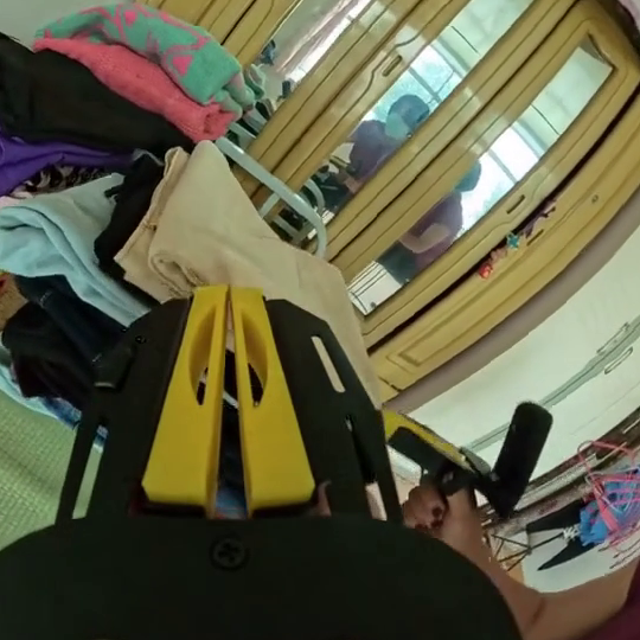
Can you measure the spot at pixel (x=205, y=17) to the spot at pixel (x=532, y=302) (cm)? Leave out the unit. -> 161.7
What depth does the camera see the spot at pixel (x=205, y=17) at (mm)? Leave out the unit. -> 651
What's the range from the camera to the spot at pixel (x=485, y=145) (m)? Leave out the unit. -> 0.963
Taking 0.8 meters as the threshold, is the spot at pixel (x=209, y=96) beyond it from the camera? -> No
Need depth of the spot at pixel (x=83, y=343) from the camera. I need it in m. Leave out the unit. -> 0.206
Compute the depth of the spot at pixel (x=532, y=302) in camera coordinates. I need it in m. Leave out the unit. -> 1.381
